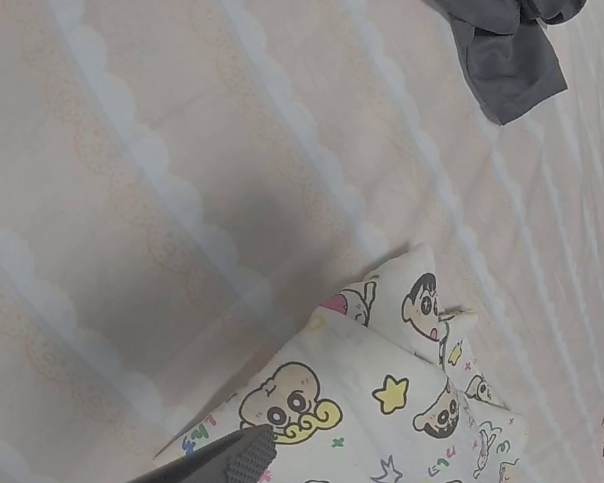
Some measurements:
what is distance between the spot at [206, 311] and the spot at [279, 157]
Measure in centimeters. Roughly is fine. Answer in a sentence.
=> The distance of the spot at [206, 311] from the spot at [279, 157] is about 9 cm.
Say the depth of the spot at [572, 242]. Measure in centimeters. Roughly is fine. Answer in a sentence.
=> The spot at [572, 242] appears at a camera distance of 35 cm.
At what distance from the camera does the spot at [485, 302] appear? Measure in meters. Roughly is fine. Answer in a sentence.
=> Looking through the camera, the spot at [485, 302] is about 0.28 m away.
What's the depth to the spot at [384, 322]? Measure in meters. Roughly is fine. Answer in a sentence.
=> In this image, the depth of the spot at [384, 322] is roughly 0.18 m.
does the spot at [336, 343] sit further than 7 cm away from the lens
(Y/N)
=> Y
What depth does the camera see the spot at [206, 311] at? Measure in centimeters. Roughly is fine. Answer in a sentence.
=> The estimated depth of the spot at [206, 311] from the camera is 19 cm.
